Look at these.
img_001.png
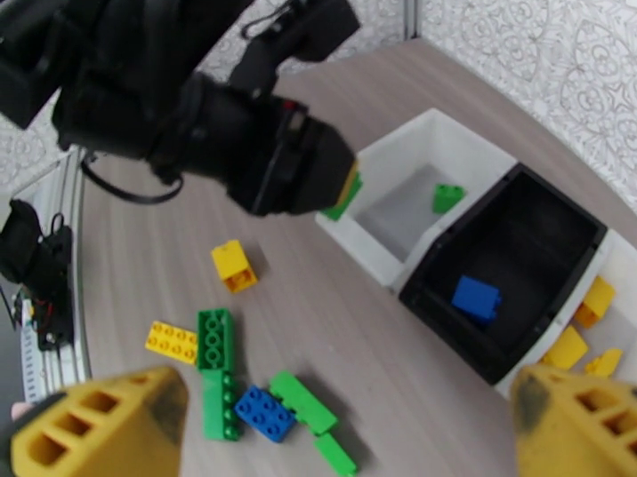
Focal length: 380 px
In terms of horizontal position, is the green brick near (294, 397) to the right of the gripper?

no

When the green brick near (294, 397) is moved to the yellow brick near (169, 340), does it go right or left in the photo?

left

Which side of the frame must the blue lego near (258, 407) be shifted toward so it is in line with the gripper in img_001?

right

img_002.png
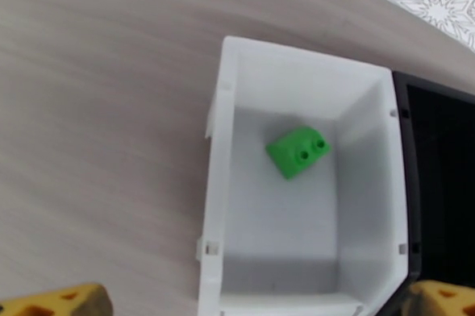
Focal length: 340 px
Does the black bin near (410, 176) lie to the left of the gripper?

no

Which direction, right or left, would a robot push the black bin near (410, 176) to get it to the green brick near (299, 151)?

left

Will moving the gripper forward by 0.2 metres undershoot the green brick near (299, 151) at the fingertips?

no

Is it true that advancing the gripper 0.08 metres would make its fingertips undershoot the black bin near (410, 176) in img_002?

yes

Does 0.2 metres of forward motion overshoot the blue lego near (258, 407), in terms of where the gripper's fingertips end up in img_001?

yes

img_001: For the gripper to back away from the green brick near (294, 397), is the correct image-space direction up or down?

up

